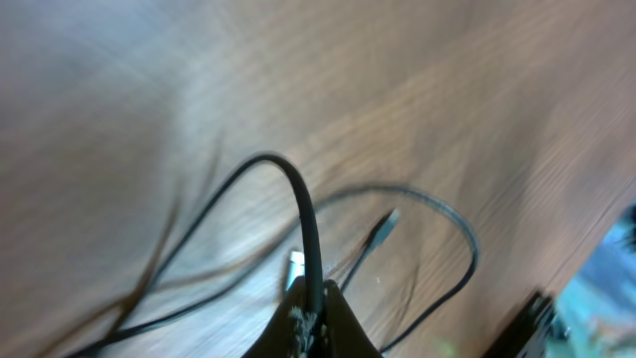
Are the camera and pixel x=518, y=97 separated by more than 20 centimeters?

yes

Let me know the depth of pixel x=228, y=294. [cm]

Approximately 21.1 centimeters.

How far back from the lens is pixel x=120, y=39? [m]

It's 0.156 meters away.

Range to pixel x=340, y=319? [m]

Maybe 0.067 meters.

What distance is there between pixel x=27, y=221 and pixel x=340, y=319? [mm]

Somewhere around 166 millimeters.

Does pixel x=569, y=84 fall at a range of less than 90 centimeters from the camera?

yes

